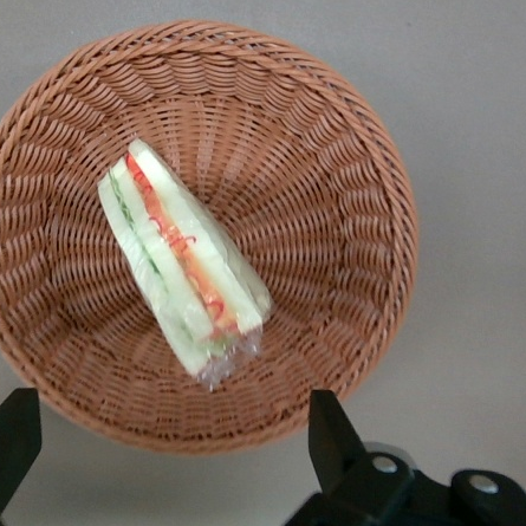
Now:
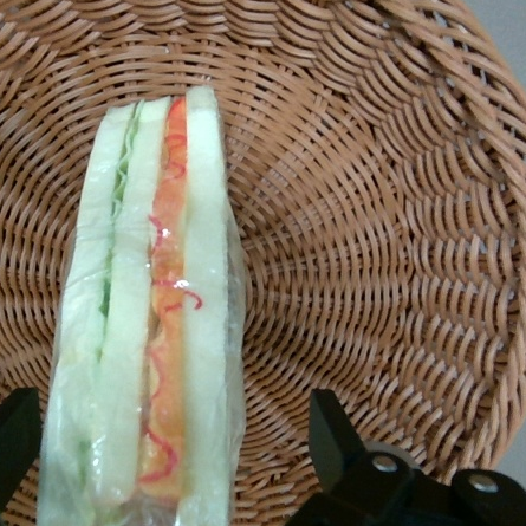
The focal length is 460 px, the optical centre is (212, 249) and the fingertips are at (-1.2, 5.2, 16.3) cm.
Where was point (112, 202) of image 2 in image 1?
[129, 224]
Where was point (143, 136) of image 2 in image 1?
[122, 184]
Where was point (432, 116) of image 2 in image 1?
[307, 106]
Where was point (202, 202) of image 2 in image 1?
[168, 195]
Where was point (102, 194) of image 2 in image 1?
[122, 225]
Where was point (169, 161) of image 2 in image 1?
[142, 187]
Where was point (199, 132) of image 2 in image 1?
[146, 164]
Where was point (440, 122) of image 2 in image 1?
[313, 107]
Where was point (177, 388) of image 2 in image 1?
[206, 279]
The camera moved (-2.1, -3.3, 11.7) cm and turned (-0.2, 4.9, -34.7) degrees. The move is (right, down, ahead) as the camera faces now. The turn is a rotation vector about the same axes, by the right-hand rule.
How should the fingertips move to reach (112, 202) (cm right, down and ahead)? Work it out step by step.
Match in image 1: (129, 224)
Lens distortion: small
With the camera's turn undone = (129, 224) rotated by (0.2, -4.9, 34.7) degrees = (120, 167)
Disparity in y = 167 - 202 = -35 px
Pixels from centre = 167 - 249 = -82 px
Depth = (focal length * move down - pixels from centre * move ahead) / disparity = (460 * (-3.3) - (-82) * 11.7) / (-35) = (-1518 - (-959.4)) / (-35) = -558.6 / (-35) = 16.0 cm
Right of the camera = (x - centre x) * depth / focal length = (112 - 212) * 16.0 / 460 = -3.5 cm
Down from the camera = (y - centre y) * depth / focal length = (202 - 249) * 16.0 / 460 = -1.6 cm
Offset = (right, down, depth) - fingertips = (-3.5, -1.6, 16.0) - (-1.2, 5.2, 16.3) = (-2.3, -6.8, -0.3) cm
Is that point where the fingertips would close? no
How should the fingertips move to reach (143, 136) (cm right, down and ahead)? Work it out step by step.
Match in image 1: (122, 184)
Lens distortion: small
With the camera's turn undone = (122, 184) rotated by (0.2, -4.9, 34.7) degrees = (138, 129)
Disparity in y = 129 - 136 = -7 px, too small to triangulate
Estimated depth: about 16.1 cm
Right of the camera = (x - centre x) * depth / focal length = (143 - 212) * 16.1 / 460 = -2.4 cm
Down from the camera = (y - centre y) * depth / focal length = (136 - 249) * 16.1 / 460 = -4.0 cm
Offset = (right, down, depth) - fingertips = (-2.4, -4.0, 16.1) - (-1.2, 5.2, 16.3) = (-1.2, -9.2, -0.2) cm
Is that point where the fingertips would close? no
